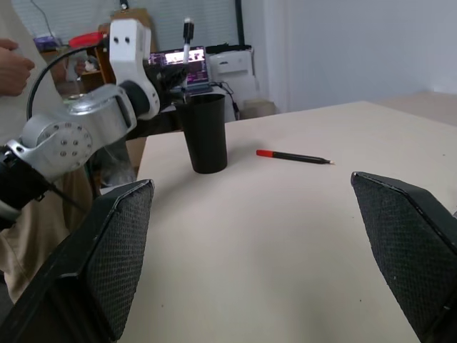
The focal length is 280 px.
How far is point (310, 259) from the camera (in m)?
0.257
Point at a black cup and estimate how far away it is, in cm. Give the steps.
Position in the image: (203, 155)
Opposite edges: (185, 134), (224, 133)
Size in pixels = √((224 − 185)² + (134 − 133)²) = 39 px
Physical size ≈ 6.2 cm
Depth = focal length × physical size ÷ size in pixels = 280 × 6.2 ÷ 39 = 44.5 cm
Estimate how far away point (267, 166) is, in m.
0.457
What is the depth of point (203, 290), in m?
0.241
